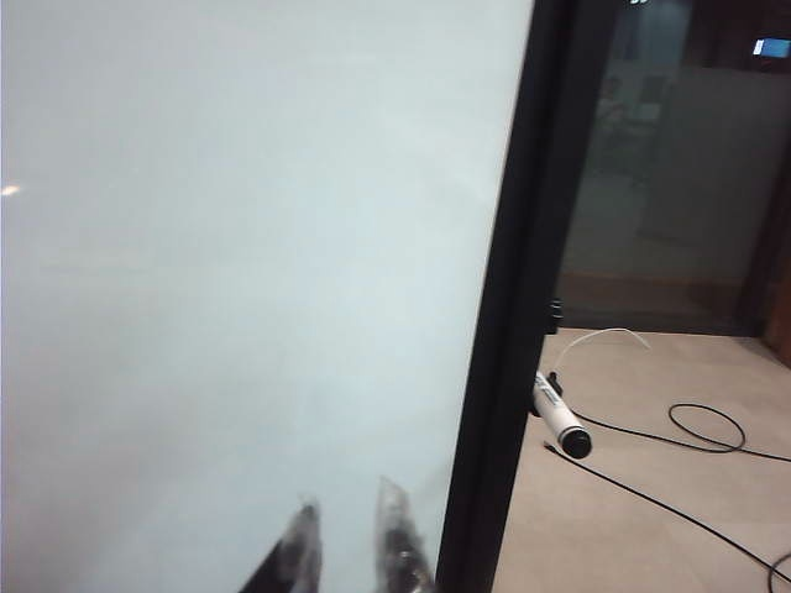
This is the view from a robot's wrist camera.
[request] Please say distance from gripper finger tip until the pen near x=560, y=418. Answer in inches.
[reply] 8.6 inches.
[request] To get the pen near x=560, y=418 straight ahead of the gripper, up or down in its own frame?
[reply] Down.
